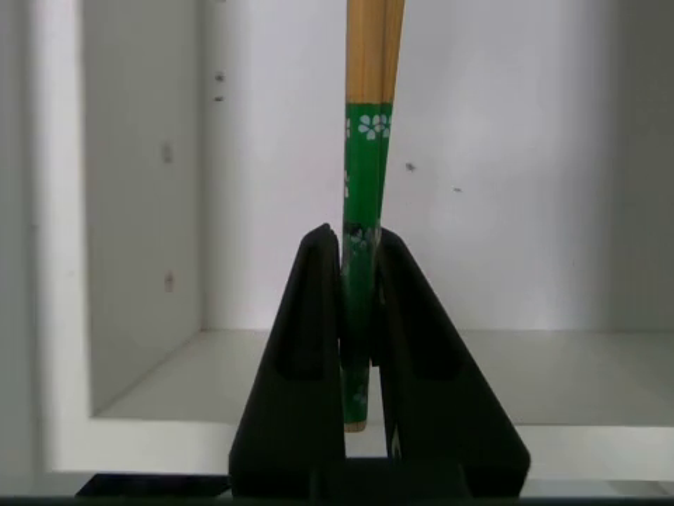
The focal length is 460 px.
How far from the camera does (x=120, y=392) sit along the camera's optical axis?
0.18m

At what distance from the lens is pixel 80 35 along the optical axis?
15.9 cm

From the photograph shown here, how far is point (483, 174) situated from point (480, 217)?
0.071 feet

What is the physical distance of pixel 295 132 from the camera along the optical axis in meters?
0.27

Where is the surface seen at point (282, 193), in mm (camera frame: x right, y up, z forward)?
(-32, 35, 270)

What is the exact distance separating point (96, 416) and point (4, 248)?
0.07m

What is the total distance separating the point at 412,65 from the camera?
0.24 meters

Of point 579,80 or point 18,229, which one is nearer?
point 18,229

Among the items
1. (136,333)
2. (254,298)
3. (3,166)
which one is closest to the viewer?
(3,166)

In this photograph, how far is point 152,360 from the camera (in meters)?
0.21

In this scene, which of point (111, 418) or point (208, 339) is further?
point (208, 339)

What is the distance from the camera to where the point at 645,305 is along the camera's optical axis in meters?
0.24

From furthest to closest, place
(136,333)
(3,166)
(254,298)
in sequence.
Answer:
(254,298) > (136,333) > (3,166)

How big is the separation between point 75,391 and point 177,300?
0.09 meters

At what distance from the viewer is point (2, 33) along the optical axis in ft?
0.45

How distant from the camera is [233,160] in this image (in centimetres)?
27.0

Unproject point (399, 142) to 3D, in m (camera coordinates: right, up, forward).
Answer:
(0.032, 0.057, 0.241)

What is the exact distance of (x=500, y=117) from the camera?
23.6cm

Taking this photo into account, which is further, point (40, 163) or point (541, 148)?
point (541, 148)

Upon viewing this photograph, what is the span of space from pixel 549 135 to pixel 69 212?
22.0 centimetres

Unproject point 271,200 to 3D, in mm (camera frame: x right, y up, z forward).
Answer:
(-39, 31, 272)

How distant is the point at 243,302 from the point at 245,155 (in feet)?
0.29

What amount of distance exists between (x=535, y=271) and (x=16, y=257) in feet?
0.75
